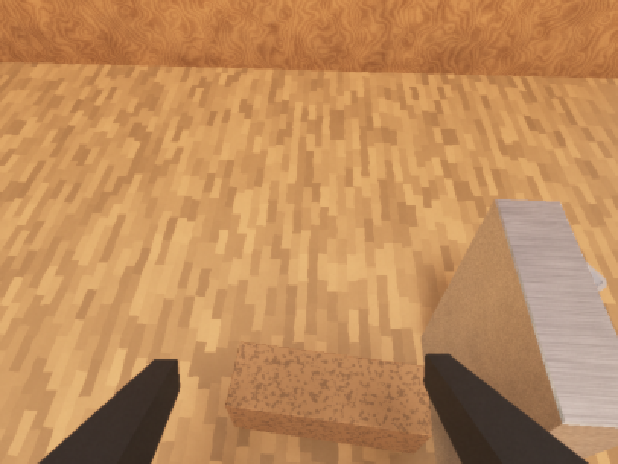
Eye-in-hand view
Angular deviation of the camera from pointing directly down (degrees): 39 degrees
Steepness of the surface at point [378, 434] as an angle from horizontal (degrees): 89 degrees
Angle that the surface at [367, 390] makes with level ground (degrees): 0 degrees
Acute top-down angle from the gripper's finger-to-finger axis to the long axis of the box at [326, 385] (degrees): 9 degrees
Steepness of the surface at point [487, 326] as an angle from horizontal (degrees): 90 degrees
